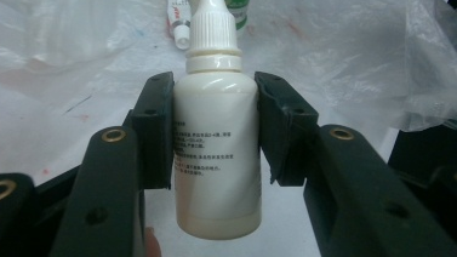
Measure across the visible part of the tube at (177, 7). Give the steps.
True size: about 2.0 cm
Edge pixels: (167, 8), (189, 7)
Size in pixels = sqrt((189 - 167)^2 + (8 - 7)^2) = 22 px
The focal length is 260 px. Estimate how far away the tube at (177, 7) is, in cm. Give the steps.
Distance = focal length * true size / size in pixels = 260 * 2.0 / 22 = 23.6 cm
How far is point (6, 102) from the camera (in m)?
0.19
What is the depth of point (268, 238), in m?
0.16
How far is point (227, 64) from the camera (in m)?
0.08
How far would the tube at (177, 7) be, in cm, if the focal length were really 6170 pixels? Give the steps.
Distance = focal length * true size / size in pixels = 6170 * 2.0 / 22 = 560.9 cm
